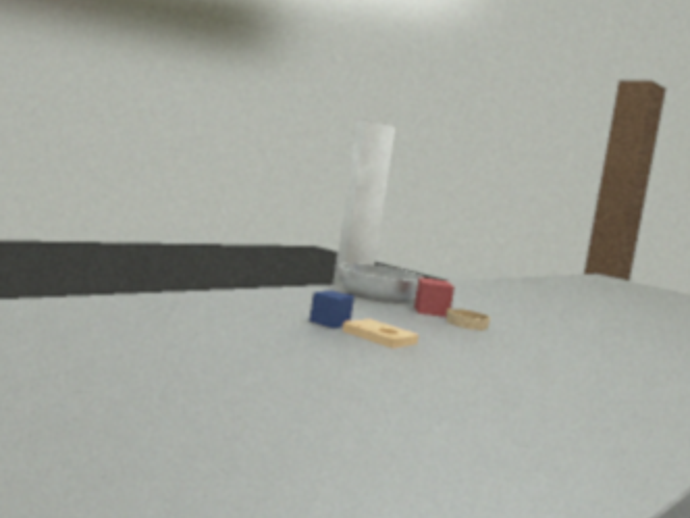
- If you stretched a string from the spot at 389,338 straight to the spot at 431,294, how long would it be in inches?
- around 9.1 in
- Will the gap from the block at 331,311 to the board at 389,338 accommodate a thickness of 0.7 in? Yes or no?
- no
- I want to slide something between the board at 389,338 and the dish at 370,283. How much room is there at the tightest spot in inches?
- around 6.6 in
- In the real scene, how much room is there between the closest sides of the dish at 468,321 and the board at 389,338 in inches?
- around 5.8 in
